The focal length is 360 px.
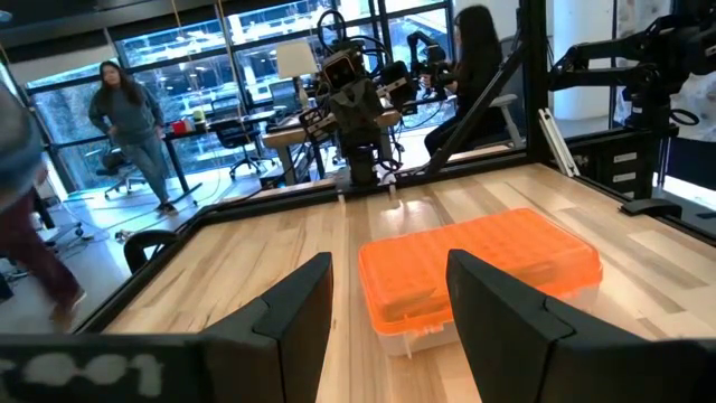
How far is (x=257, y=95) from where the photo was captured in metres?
4.409

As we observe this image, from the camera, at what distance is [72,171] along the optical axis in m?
4.631

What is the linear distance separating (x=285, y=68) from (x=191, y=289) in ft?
6.852

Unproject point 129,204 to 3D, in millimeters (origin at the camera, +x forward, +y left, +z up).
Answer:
(4417, 2843, 16)

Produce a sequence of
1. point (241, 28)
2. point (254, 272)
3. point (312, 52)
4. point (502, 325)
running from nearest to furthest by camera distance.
point (502, 325) → point (254, 272) → point (312, 52) → point (241, 28)

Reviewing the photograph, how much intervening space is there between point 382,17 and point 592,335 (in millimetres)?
3935

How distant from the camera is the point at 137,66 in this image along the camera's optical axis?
4.361 m

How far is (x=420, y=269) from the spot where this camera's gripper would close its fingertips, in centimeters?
23.5

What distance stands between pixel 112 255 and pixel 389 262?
143.15 inches

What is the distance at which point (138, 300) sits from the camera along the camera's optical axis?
0.521 m

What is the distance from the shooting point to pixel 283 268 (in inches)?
20.95

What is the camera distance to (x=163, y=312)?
0.473 meters

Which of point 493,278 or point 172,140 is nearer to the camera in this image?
point 493,278

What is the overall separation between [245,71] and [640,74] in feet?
14.218

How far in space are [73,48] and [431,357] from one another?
5766 millimetres

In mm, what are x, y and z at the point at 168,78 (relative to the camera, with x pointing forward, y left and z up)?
(4373, 2338, 1540)

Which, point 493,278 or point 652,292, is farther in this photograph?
point 652,292

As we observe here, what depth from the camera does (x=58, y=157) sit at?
458.6cm

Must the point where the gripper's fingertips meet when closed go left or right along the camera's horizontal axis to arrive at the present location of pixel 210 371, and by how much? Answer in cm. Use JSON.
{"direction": "left", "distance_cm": 2.5}

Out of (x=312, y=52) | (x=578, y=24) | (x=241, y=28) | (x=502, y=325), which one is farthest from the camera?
(x=241, y=28)

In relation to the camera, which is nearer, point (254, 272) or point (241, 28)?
point (254, 272)

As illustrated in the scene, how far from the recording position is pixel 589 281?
313 millimetres

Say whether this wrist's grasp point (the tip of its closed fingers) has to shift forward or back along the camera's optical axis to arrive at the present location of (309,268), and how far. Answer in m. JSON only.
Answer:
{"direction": "back", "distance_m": 0.018}

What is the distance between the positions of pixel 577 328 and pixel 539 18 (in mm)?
758

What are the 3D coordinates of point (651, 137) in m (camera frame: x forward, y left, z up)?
(0.735, -0.596, 0.140)

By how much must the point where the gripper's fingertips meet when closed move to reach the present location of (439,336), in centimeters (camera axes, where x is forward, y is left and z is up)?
(21.5, -6.0, -9.8)

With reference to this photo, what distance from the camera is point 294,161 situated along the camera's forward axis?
2209 millimetres
